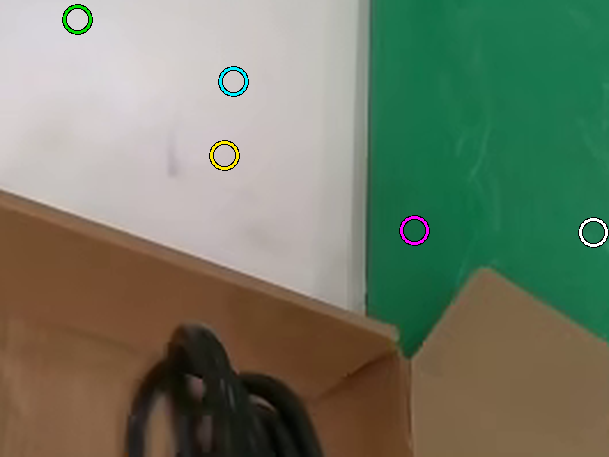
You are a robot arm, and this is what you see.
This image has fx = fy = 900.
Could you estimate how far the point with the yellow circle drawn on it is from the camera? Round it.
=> Somewhere near 0.40 m.
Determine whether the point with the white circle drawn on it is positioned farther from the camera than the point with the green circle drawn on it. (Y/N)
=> Y.
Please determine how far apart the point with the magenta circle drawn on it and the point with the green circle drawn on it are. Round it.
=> It's about 0.18 m.
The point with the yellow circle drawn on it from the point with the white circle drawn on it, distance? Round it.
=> About 0.24 m, straight-line.
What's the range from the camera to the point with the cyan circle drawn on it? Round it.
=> 0.43 m.
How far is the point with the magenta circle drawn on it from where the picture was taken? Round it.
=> It's about 0.44 m away.
